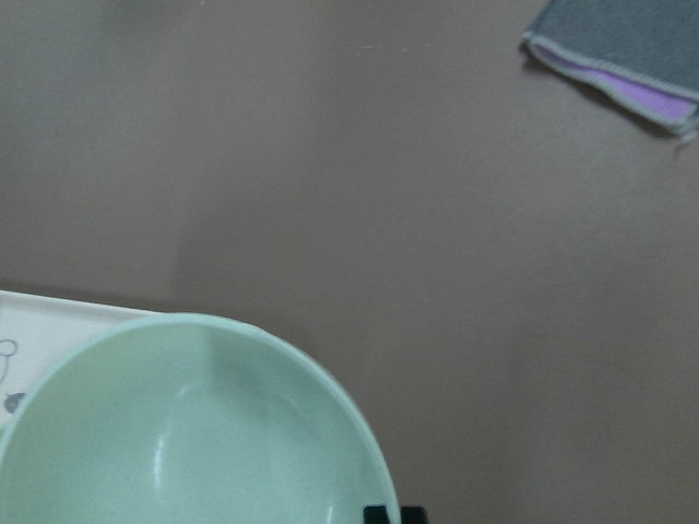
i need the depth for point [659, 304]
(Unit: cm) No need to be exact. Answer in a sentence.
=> From the viewpoint of this photo, point [659, 304] is 29 centimetres away.
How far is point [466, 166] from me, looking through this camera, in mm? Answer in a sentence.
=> Along the camera's viewing axis, point [466, 166] is 332 millimetres out.
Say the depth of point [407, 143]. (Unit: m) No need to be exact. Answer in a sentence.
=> Point [407, 143] lies at roughly 0.34 metres from the camera.
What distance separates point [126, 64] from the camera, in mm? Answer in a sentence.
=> Point [126, 64] is at a depth of 413 millimetres.
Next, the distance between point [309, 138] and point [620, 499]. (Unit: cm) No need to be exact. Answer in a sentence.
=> A straight line from point [309, 138] to point [620, 499] would be 29 centimetres long.
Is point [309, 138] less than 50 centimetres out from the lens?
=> Yes.
